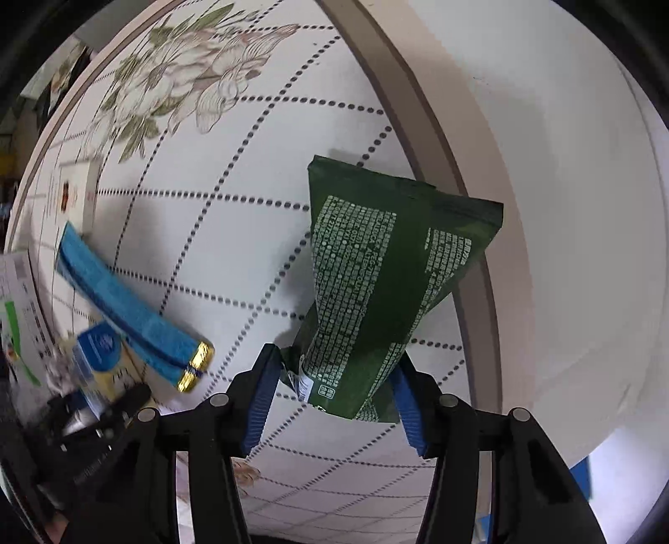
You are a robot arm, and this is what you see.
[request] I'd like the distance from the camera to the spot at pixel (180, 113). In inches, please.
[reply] 3.9
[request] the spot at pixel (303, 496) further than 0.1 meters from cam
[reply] yes
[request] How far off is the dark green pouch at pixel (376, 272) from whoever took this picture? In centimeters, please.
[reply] 8.4
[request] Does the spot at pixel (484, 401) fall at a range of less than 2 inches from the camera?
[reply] no
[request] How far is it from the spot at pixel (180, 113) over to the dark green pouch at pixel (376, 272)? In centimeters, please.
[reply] 13.4
